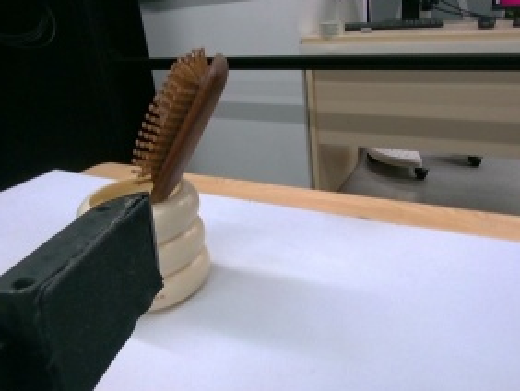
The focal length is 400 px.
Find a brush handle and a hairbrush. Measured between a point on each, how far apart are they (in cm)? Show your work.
Brush handle: pixel (212, 82), depth ≈ 28.9 cm
Hairbrush: pixel (177, 115), depth ≈ 29.6 cm
Gap in the image plane ≈ 3.6 cm
Depth gap = 29.6 - 28.9 = 0.7 cm
Straight-line distance = √(gap in the image plane² + depth gap²) = √(3.6² + 0.7²) = 3.7 cm
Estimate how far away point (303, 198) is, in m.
0.586
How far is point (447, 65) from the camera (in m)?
1.045
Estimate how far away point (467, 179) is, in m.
1.981
